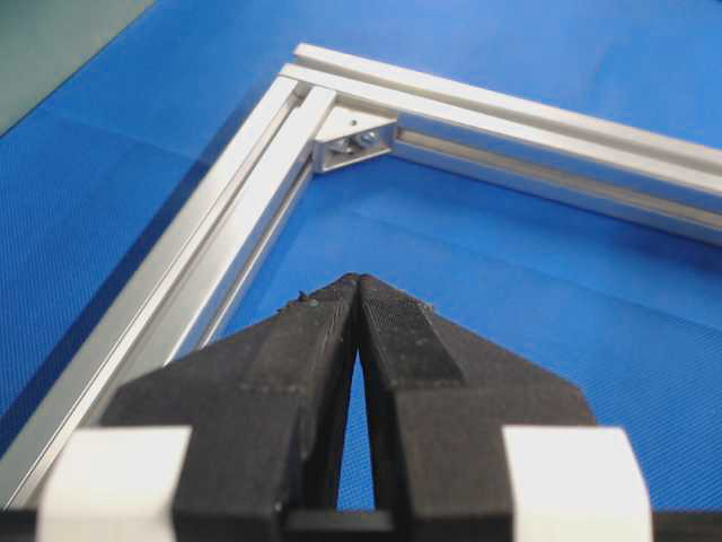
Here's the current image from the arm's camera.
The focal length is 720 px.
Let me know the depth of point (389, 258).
about 11.5 inches
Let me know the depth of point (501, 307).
about 11.0 inches
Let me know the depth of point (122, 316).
about 8.9 inches
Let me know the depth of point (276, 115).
about 12.0 inches
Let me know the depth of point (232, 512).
about 2.4 inches
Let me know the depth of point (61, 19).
about 15.3 inches
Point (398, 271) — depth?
about 11.3 inches
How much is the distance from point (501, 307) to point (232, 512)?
about 9.1 inches
